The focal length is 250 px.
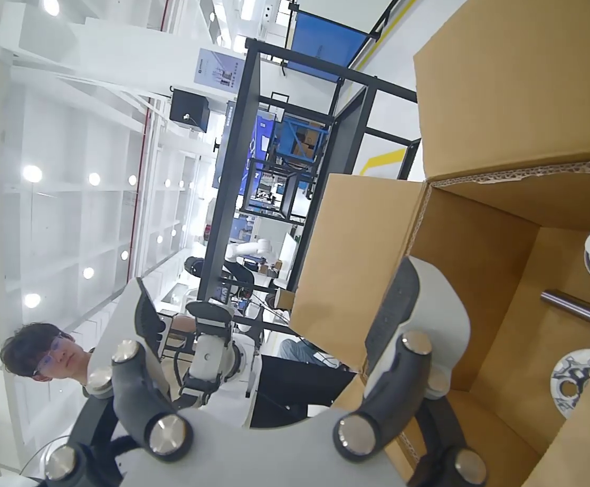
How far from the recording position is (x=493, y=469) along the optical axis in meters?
0.193

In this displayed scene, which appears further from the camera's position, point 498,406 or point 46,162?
point 46,162

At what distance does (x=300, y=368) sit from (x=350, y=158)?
2.497 ft

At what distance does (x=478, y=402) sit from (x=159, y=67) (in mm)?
4157

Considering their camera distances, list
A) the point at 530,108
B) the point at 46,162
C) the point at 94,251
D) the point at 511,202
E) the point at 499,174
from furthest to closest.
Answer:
the point at 94,251 > the point at 46,162 > the point at 511,202 > the point at 499,174 > the point at 530,108

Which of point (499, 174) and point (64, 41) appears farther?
point (64, 41)

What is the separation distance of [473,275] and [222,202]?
0.627 metres

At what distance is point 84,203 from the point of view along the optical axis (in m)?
3.782

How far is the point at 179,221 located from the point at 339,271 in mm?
6170

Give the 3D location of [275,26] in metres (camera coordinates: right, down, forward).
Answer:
(-0.321, -3.627, 4.176)

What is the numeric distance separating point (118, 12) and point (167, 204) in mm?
3370

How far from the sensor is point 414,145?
3.575 ft

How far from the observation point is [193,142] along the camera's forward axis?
4961mm

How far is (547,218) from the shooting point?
24.9cm

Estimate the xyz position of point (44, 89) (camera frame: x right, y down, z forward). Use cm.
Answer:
(-306.9, -190.3, 273.6)

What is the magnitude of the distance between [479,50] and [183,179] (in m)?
6.228

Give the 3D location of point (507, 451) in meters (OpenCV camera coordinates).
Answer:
(0.195, 0.189, 0.219)

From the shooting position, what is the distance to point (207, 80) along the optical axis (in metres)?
3.251

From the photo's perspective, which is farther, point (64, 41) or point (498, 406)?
point (64, 41)

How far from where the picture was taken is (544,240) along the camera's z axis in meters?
0.278

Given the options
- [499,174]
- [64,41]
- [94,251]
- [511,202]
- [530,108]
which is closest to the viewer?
[530,108]

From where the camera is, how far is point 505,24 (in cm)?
15.1

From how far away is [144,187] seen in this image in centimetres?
468.1
